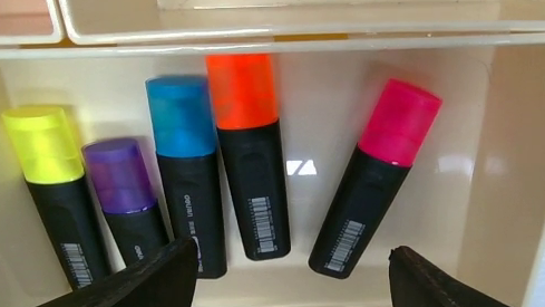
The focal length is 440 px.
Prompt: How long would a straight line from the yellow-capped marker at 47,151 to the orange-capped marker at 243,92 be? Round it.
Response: Roughly 4 inches

